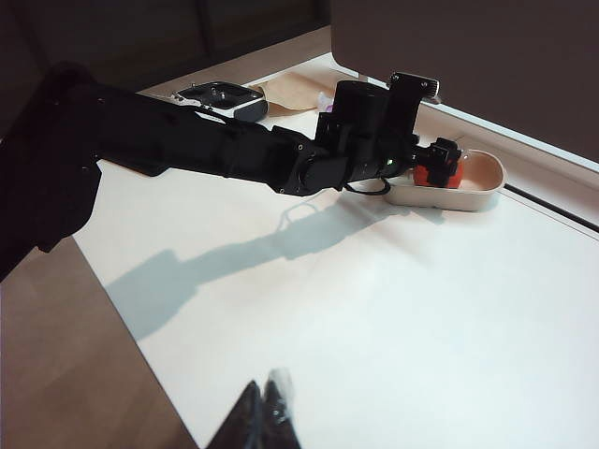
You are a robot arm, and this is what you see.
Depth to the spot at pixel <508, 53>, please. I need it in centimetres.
About 69.0 cm.
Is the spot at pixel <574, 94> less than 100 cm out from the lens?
Yes.
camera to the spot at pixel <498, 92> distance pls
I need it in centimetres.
About 73.9 cm.
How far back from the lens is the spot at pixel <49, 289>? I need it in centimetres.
About 153.6 cm.
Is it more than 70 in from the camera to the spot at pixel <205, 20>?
Yes.
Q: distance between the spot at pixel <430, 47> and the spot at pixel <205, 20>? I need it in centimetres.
About 241.9 cm.
